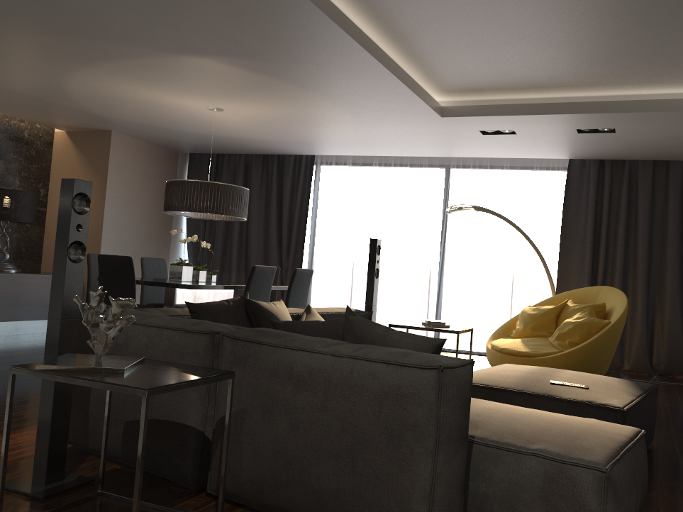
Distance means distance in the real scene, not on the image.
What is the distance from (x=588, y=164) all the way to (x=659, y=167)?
808 millimetres

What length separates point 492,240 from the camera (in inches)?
315

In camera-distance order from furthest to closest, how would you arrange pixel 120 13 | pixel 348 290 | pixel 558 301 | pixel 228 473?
pixel 348 290 → pixel 558 301 → pixel 120 13 → pixel 228 473

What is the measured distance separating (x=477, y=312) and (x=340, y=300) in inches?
75.2

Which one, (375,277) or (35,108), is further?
(35,108)

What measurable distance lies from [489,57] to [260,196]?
497cm

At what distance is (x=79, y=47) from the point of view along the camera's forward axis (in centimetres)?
486

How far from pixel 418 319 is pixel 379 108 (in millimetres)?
3425

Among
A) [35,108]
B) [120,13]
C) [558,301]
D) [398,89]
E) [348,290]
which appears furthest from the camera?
[348,290]

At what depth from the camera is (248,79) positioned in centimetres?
527

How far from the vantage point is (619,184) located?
23.6ft

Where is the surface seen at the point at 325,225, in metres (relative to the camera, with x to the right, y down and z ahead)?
(-0.21, -0.42, 8.79)

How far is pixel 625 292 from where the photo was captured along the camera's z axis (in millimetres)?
7152

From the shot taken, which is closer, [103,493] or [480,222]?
[103,493]

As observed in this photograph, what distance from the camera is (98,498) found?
260 centimetres

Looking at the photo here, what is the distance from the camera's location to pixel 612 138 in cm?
607

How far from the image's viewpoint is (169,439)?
8.98 ft

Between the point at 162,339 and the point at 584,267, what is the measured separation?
5.71m

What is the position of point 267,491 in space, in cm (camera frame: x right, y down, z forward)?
(-27, 88, 240)

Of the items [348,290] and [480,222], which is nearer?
[480,222]

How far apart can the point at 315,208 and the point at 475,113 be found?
3.64 meters

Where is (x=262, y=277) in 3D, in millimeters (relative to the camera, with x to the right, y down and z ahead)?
(-689, 190, 5619)

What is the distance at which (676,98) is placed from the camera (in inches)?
200
